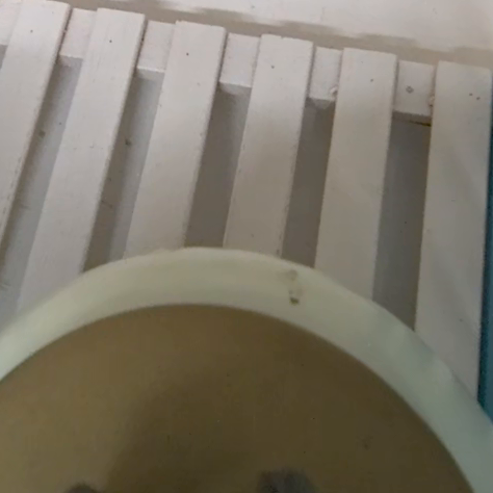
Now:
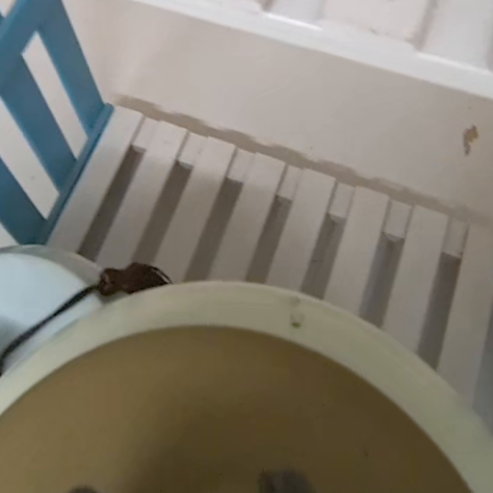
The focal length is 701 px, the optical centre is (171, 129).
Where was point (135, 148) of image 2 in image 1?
out of view
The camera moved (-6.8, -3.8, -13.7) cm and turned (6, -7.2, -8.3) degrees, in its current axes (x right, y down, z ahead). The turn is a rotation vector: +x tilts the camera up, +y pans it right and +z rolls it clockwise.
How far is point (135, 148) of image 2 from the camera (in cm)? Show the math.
In image 1: out of view, so can't triangulate
Depth by eye ≈ 43.7 cm
